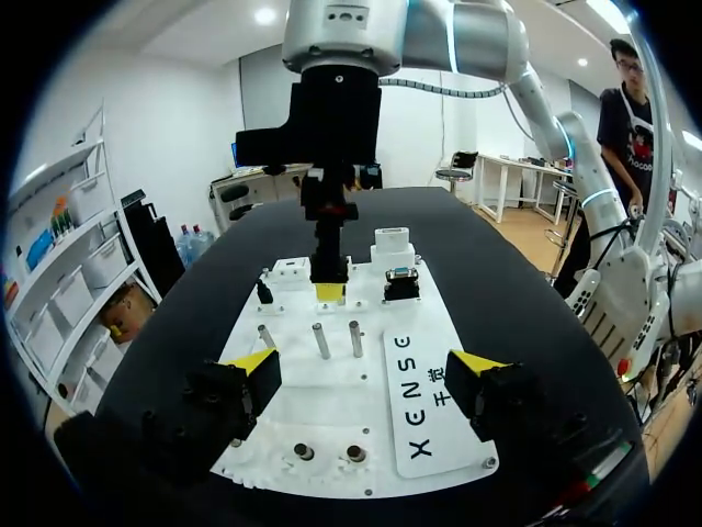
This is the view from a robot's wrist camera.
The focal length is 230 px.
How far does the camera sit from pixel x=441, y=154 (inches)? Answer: 105.9
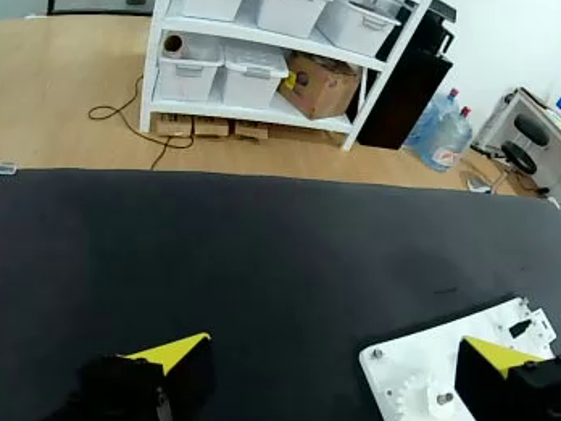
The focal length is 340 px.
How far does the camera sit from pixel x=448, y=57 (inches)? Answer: 73.8
